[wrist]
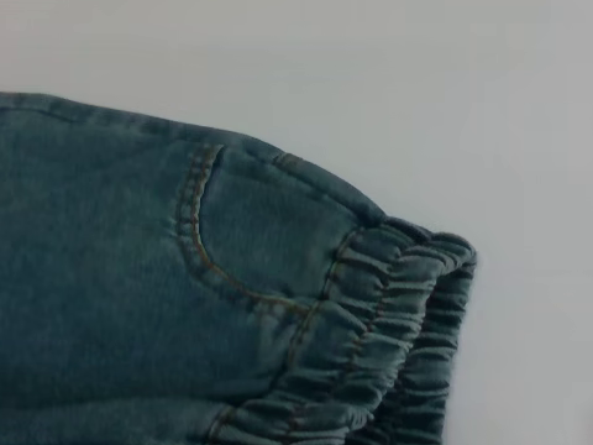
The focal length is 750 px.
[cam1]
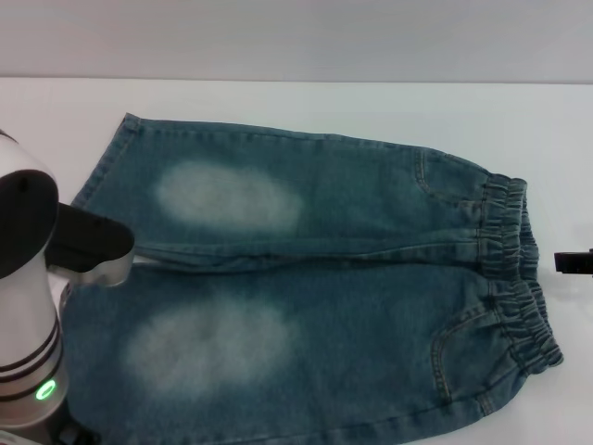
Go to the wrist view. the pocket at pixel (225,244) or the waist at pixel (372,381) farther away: The pocket.
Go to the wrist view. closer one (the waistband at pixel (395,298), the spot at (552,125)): The waistband at pixel (395,298).
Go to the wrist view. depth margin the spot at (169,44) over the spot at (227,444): 17 cm.
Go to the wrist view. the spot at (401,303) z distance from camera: 28 cm.
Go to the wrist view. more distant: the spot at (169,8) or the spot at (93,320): The spot at (169,8).
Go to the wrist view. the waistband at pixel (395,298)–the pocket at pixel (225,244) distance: 8 cm.
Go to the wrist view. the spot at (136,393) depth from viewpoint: 29 cm.
